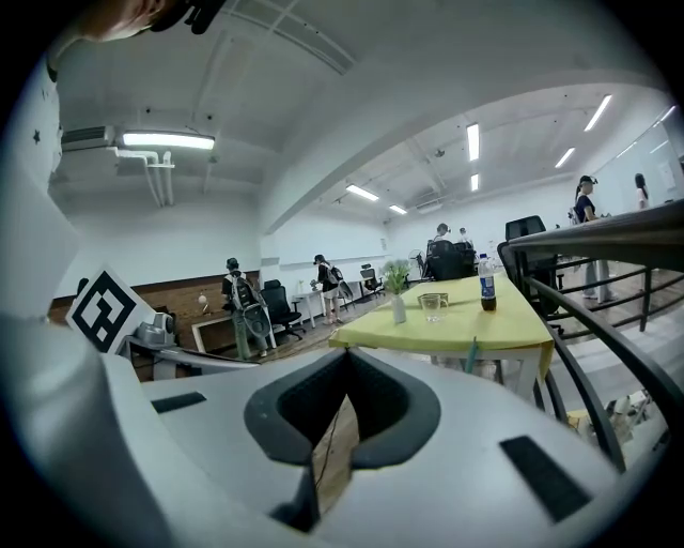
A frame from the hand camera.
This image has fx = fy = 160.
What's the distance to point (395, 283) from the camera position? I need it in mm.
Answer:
760 mm
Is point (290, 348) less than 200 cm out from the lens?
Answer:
No
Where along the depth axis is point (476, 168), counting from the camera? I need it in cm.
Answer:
425.3 cm
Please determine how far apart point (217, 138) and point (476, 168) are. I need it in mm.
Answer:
7298 mm
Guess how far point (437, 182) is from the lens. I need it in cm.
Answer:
513.4 cm
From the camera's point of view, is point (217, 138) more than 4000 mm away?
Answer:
No
